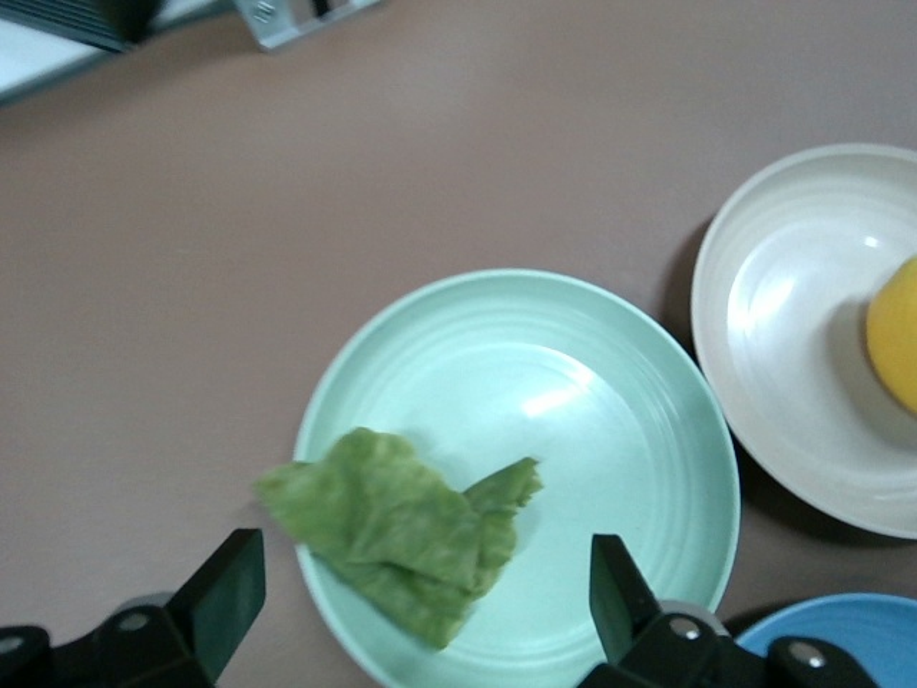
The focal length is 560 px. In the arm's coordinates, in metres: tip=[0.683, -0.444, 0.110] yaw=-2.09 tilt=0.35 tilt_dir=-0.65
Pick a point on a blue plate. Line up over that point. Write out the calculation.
Blue plate: pixel (874, 627)
Going straight down, the gripper lands at: (432, 539)
Offset right in the picture ≈ 0.201 m
Offset up in the picture ≈ -0.043 m
Picture right, in the arm's axes = (cos(yaw), sin(yaw)) = (cos(-2.09), sin(-2.09)) = (-0.496, -0.868)
Picture up, in the arm's axes = (-sin(yaw), cos(yaw)) = (0.868, -0.496)
Move = offset right × picture right + offset up × picture up = 0.201 × (-0.496, -0.868) + (-0.043) × (0.868, -0.496) = (-0.137, -0.153) m
New position = tip + move = (0.683, -0.444) + (-0.137, -0.153) = (0.546, -0.597) m
Distance to move = √((-0.137)² + (-0.153)²) = 0.205 m
Lined up already (within 0.02 m)? 0.205 ≥ 0.02, so no
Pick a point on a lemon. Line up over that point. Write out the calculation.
Lemon: pixel (893, 307)
Going straight down, the gripper lands at: (432, 539)
Offset right in the picture ≈ 0.230 m
Offset up in the picture ≈ 0.105 m
Picture right, in the arm's axes = (cos(yaw), sin(yaw)) = (cos(-2.09), sin(-2.09)) = (-0.496, -0.868)
Picture up, in the arm's axes = (-sin(yaw), cos(yaw)) = (0.868, -0.496)
Move = offset right × picture right + offset up × picture up = 0.230 × (-0.496, -0.868) + 0.105 × (0.868, -0.496) = (-0.023, -0.252) m
New position = tip + move = (0.683, -0.444) + (-0.023, -0.252) = (0.660, -0.696) m
Distance to move = √((-0.023)² + (-0.252)²) = 0.253 m
Lined up already (within 0.02 m)? 0.253 ≥ 0.02, so no
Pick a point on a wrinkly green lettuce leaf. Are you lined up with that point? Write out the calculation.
Wrinkly green lettuce leaf: pixel (421, 548)
Going straight down, the gripper lands at: (432, 539)
Offset right in the picture ≈ -0.004 m
Offset up in the picture ≈ -0.003 m
Picture right, in the arm's axes = (cos(yaw), sin(yaw)) = (cos(-2.09), sin(-2.09)) = (-0.496, -0.868)
Picture up, in the arm's axes = (-sin(yaw), cos(yaw)) = (0.868, -0.496)
Move = offset right × picture right + offset up × picture up = -0.004 × (-0.496, -0.868) + (-0.003) × (0.868, -0.496) = (-0.001, 0.005) m
New position = tip + move = (0.683, -0.444) + (-0.001, 0.005) = (0.682, -0.439) m
Distance to move = √((-0.001)² + 0.005²) = 0.005 m
Lined up (within 0.02 m)? 0.005 < 0.02, so yes
